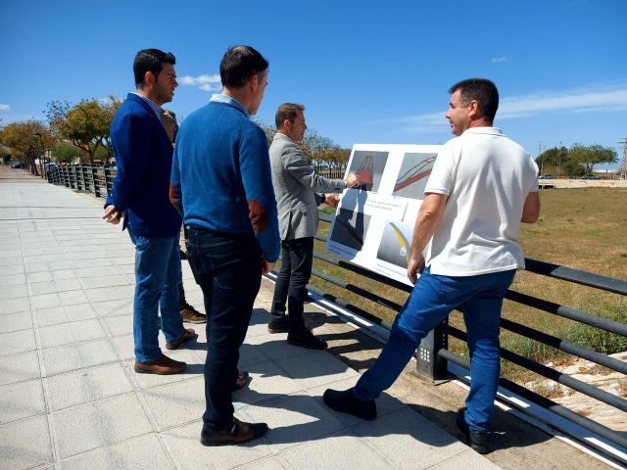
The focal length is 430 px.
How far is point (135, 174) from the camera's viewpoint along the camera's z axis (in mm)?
2611

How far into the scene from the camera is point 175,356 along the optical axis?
3176mm

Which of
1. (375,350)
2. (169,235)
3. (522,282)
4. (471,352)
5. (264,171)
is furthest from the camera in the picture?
(522,282)

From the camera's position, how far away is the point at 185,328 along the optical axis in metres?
3.66

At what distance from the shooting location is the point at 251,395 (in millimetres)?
2668

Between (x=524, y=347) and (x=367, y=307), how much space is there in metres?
2.35

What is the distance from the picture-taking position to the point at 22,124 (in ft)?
171

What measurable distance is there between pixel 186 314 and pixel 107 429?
5.44ft

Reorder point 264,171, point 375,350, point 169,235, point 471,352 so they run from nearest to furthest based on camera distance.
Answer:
1. point 264,171
2. point 471,352
3. point 169,235
4. point 375,350

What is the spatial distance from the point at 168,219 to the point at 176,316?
3.02 ft

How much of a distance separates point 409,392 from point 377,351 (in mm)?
609

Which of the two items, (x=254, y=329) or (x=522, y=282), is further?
(x=522, y=282)

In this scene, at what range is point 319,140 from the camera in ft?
195

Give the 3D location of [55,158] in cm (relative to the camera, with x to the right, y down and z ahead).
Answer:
(-4331, -1290, 7194)

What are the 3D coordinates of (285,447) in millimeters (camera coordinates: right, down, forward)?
(-142, 1080, 2174)

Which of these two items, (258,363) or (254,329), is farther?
(254,329)

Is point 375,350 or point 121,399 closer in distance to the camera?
point 121,399

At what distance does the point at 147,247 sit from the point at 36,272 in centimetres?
362

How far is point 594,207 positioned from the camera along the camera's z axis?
2598cm

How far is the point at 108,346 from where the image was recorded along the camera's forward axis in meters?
3.31

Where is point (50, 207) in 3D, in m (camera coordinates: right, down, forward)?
(-8.02, -0.85, 13.07)

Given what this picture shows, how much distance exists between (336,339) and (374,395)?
119 cm

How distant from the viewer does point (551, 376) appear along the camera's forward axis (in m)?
2.31
